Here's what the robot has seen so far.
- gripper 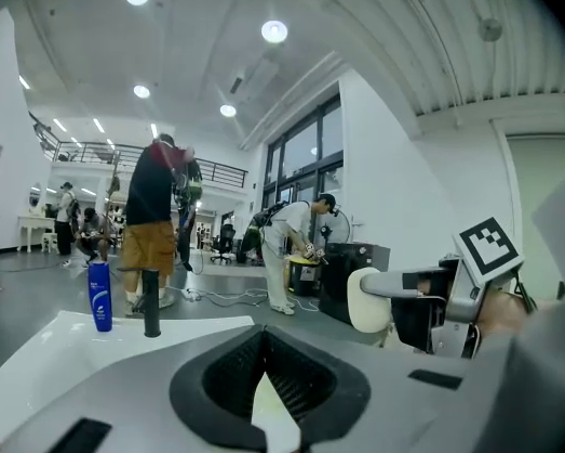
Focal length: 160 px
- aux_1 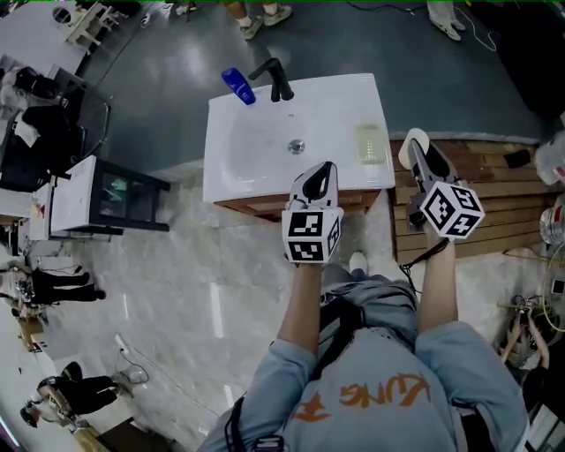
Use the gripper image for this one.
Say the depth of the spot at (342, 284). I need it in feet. about 5.6 feet
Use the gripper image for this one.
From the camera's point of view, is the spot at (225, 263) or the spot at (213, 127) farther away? the spot at (213, 127)
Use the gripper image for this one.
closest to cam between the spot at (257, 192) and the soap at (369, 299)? the soap at (369, 299)
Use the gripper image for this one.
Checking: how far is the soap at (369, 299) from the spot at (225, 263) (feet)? about 15.1 feet
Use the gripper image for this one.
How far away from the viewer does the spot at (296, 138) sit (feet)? about 15.9 feet
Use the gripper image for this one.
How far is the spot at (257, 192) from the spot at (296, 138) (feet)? about 7.3 feet
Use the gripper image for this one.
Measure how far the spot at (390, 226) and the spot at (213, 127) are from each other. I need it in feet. about 21.6 feet
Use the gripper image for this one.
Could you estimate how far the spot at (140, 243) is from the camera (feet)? about 3.4 feet
